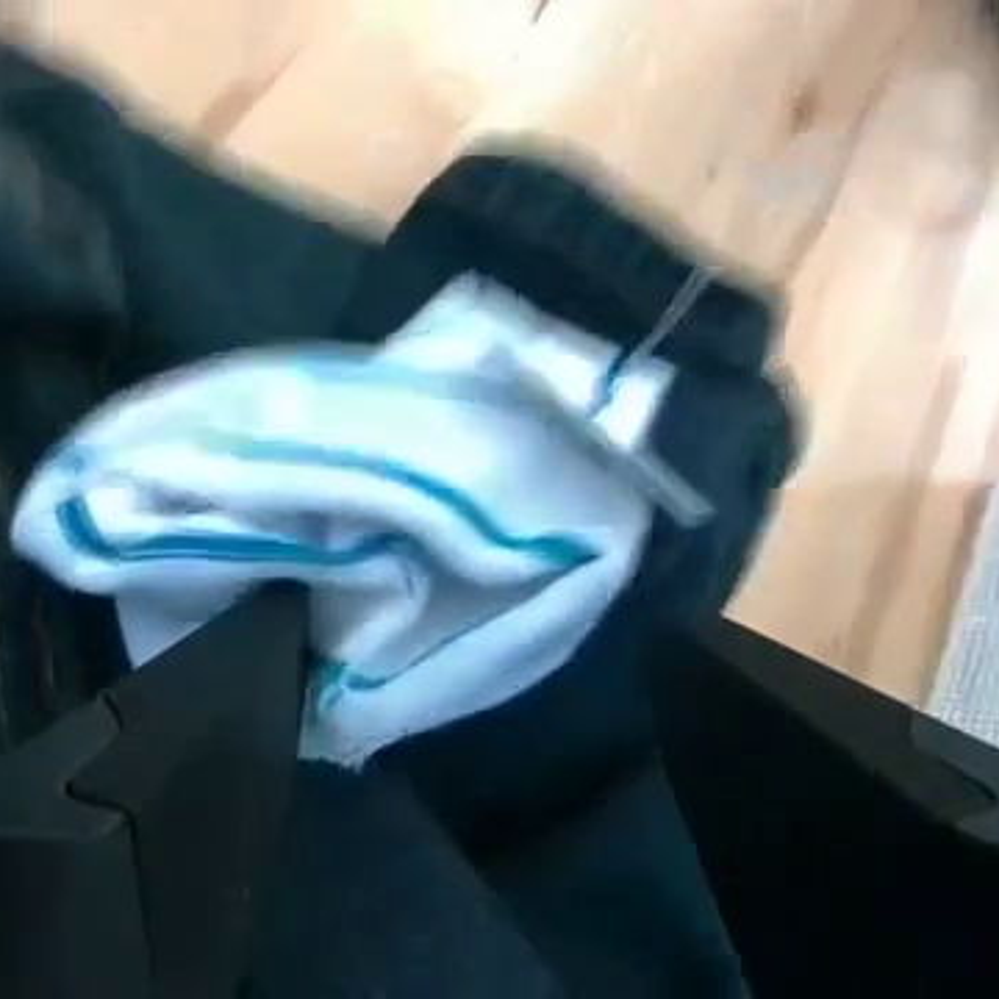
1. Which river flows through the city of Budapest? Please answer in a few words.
The Danube.
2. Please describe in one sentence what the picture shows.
A black gripper is positioned over a crumpled white fabric item with blue stripes, which lies on dark fabric above a light wooden floor.
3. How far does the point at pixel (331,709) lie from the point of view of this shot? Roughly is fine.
The point at pixel (331,709) sits about 0.12 meters away.
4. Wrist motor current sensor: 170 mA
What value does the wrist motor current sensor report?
The wrist motor current sensor reports 170 mA.
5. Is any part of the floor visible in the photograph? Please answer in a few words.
Yes, it is visible.
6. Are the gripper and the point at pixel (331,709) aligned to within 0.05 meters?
Yes
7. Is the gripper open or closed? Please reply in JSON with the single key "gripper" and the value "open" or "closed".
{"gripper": "open"}
